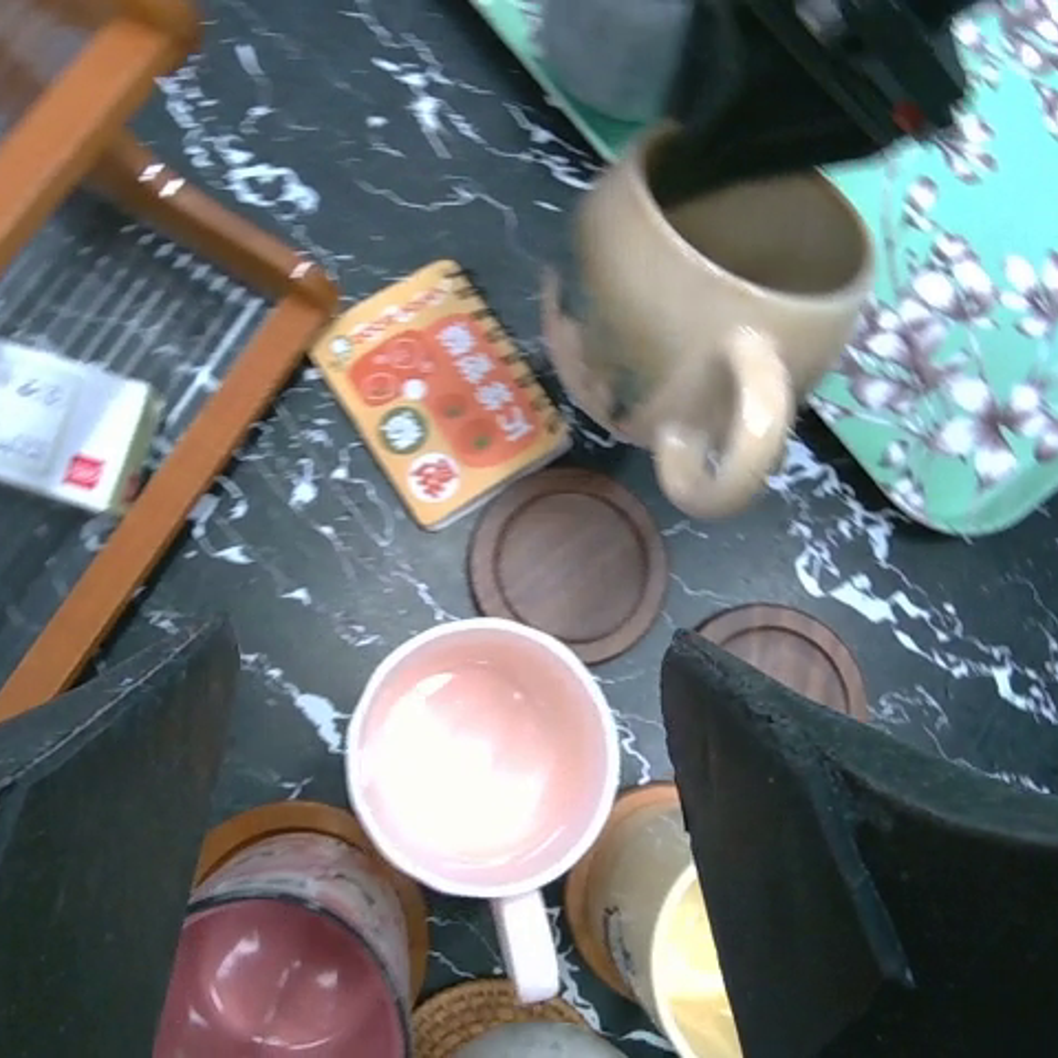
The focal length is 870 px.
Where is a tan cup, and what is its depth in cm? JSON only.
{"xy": [721, 303], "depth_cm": 24.6}
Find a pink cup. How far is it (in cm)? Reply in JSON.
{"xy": [481, 732], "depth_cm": 36.7}
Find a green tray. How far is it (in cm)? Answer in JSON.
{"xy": [1010, 351], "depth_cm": 41.9}
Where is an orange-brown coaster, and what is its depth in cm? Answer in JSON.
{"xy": [285, 816], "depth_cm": 35.3}
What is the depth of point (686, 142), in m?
0.270
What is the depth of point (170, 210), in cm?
37.2
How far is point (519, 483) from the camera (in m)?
0.389
